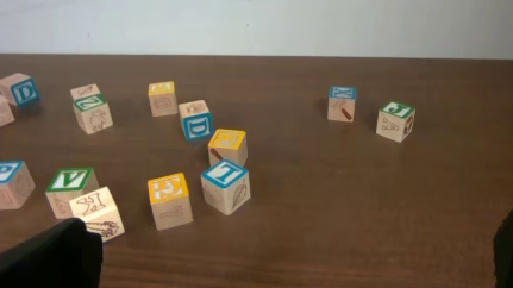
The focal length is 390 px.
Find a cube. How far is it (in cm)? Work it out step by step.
Position in the image: (225, 179)
Endpoints: (206, 201), (247, 171)
Apparent size = √((247 - 206)² + (201 - 171)²) = 51 px
Physical size ≈ 4.6 cm
Depth = focal length × physical size / apparent size = 390 × 4.6 / 51 = 35.2 cm
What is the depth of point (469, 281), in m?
0.274
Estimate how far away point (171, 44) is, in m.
0.643
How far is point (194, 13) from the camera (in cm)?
61.4
